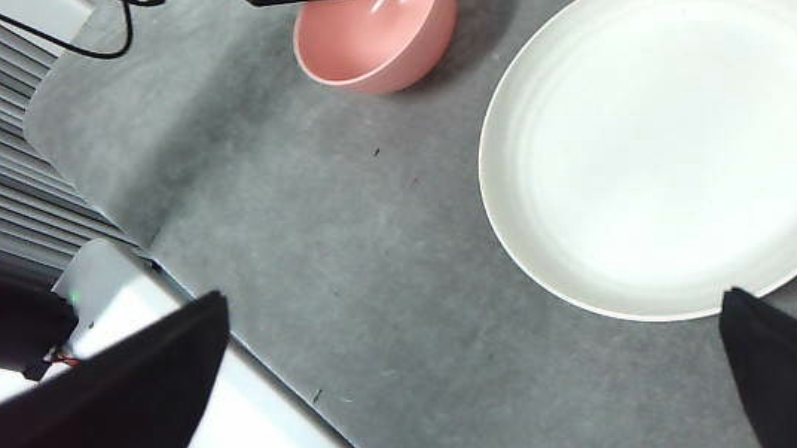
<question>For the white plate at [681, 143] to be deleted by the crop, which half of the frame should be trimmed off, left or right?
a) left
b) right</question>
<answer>b)</answer>
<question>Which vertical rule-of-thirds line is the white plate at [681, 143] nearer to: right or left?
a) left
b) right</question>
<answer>b)</answer>
